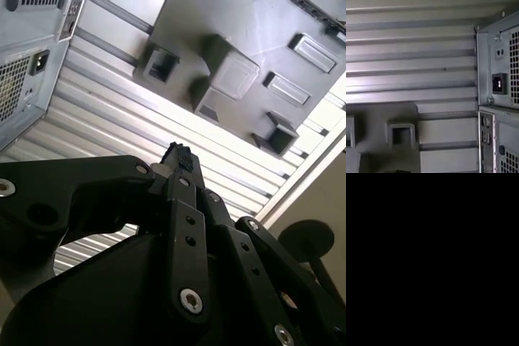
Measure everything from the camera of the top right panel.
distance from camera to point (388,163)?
37.1 cm
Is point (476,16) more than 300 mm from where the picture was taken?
yes
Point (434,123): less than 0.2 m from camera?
no
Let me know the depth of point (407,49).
38.0 cm
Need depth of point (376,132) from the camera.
36.7 cm
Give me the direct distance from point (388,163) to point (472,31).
19.9 cm
